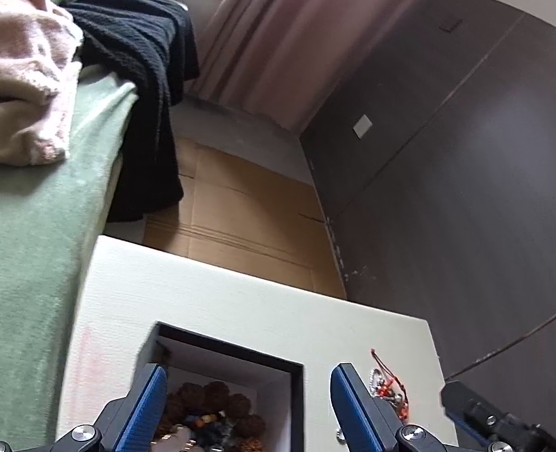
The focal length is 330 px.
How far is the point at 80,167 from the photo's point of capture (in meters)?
0.29

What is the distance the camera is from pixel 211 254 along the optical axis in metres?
0.88

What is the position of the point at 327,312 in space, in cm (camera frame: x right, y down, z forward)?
(5.2, 8.9, 33.0)

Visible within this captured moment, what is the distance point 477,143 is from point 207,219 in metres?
0.83

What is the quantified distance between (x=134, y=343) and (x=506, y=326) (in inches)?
28.86

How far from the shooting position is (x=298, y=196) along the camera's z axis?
4.375 feet

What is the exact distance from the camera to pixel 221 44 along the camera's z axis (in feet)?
4.03

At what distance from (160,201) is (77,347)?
2.266 ft

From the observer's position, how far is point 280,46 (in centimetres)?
129.6

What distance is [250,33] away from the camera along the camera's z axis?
4.021 ft

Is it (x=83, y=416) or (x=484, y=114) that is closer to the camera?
(x=83, y=416)

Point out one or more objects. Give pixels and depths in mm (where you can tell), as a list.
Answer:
- black box (293,444): 164 mm
- brown bead bracelet (227,450)

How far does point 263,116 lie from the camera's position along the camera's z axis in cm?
157.4

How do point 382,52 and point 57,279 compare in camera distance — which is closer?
point 57,279

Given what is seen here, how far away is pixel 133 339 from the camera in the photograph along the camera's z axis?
20.2cm

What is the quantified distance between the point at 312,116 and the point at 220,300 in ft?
4.98

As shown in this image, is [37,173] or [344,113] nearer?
[37,173]

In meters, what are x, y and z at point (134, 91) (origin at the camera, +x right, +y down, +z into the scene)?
(-0.225, -0.231, 0.467)
